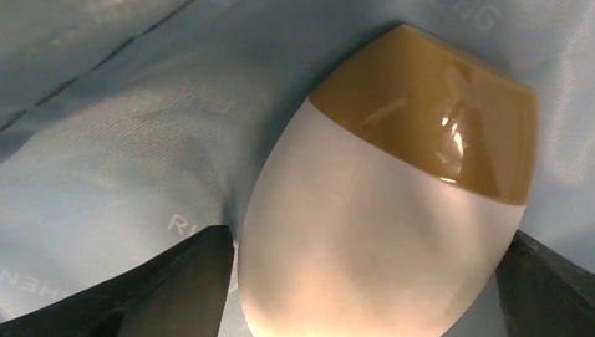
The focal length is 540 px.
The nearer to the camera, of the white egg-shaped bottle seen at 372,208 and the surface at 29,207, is the white egg-shaped bottle seen at 372,208.
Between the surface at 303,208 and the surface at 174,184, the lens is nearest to the surface at 303,208.
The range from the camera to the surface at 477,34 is 4.7 in.
